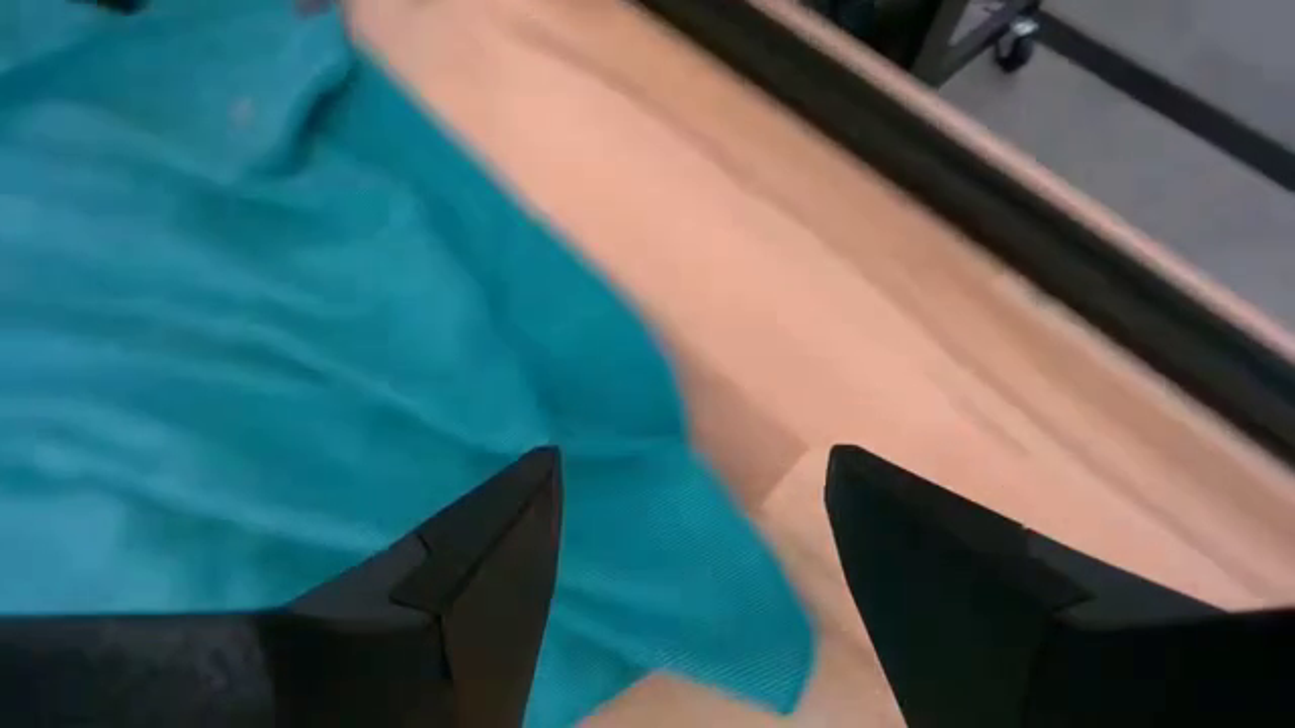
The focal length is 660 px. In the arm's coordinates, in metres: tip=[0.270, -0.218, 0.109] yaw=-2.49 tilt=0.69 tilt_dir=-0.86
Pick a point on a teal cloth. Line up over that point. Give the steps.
Teal cloth: at (308, 332)
Where the gripper would land: (694, 535)
Offset right in the image ≈ -0.143 m
Offset up in the image ≈ 0.073 m
Image right, in the arm's axes = (cos(yaw), sin(yaw)) = (cos(-2.49), sin(-2.49)) = (-0.795, -0.606)
Image up, in the arm's axes = (-sin(yaw), cos(yaw)) = (0.606, -0.795)
Move = offset right × image right + offset up × image up = -0.143 × (-0.795, -0.606) + 0.073 × (0.606, -0.795) = (0.158, 0.029) m
New position = tip + move = (0.270, -0.218) + (0.158, 0.029) = (0.428, -0.189) m
Length of the move = √(0.158² + 0.029²) = 0.161 m
Lined up already (within 0.02 m)? 0.161 ≥ 0.02, so no
